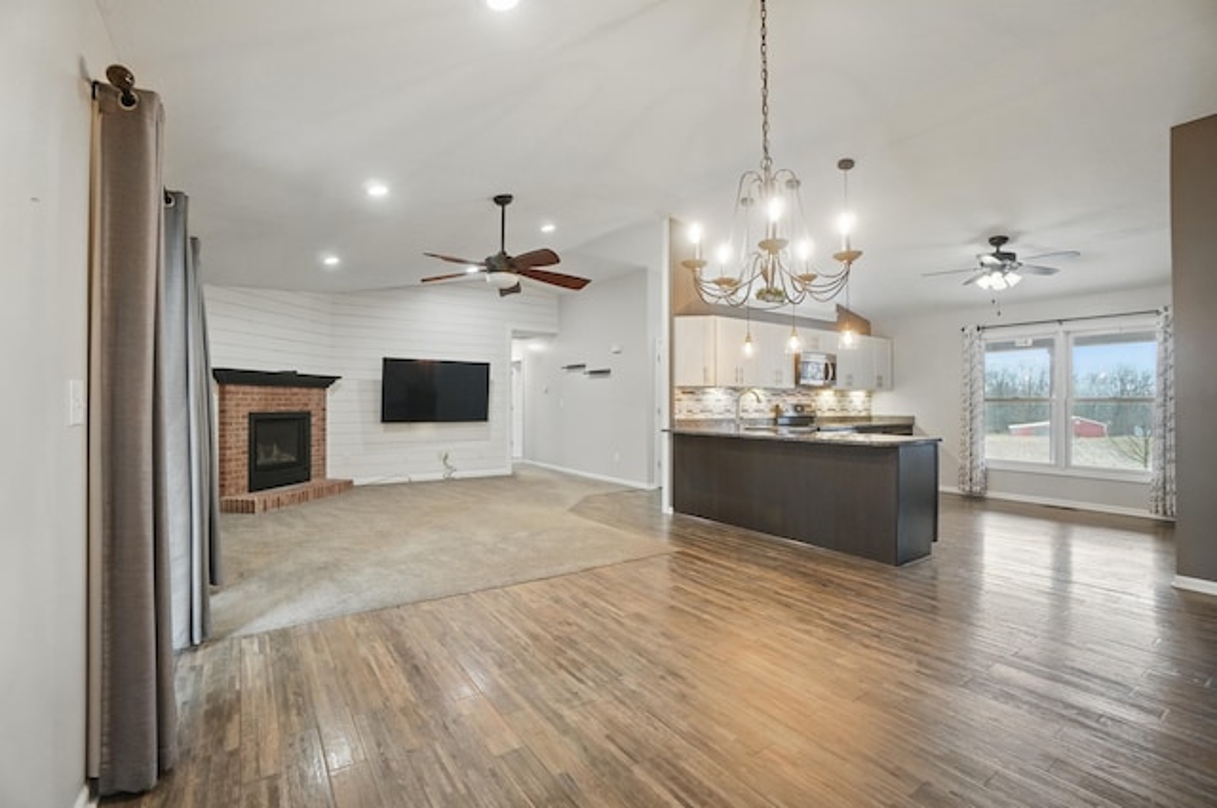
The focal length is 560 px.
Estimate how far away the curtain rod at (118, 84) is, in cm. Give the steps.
Endpoints: (94, 80), (133, 108)
Real size ≈ 15.4 cm
Size in the image = √((133 - 94)² + (108 - 80)²) = 48 px
Distance = focal length × real size / size in the image = 560 × 15.4 / 48 = 179.7 cm
